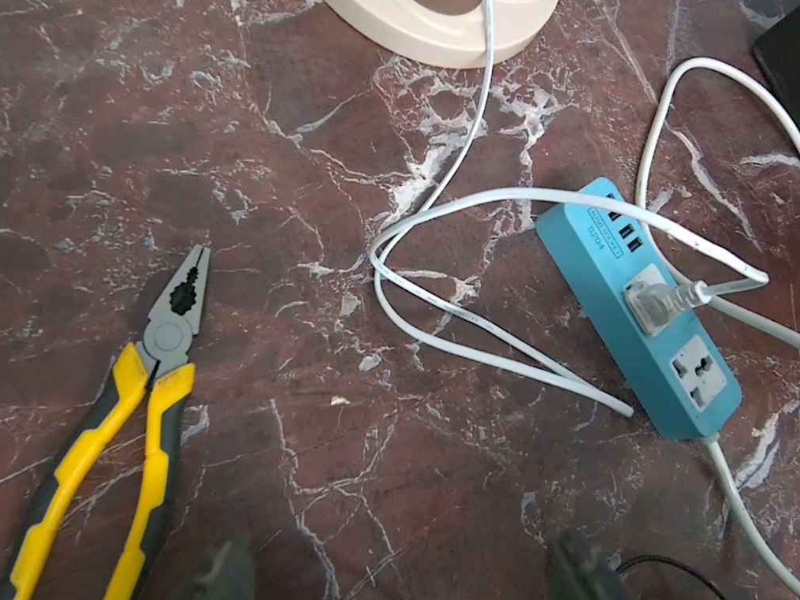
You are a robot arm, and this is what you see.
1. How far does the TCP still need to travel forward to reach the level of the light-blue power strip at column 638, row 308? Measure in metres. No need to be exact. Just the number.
0.21
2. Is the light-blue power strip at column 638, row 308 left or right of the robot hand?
right
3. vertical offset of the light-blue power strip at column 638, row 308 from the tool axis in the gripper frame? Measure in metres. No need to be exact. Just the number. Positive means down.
0.08
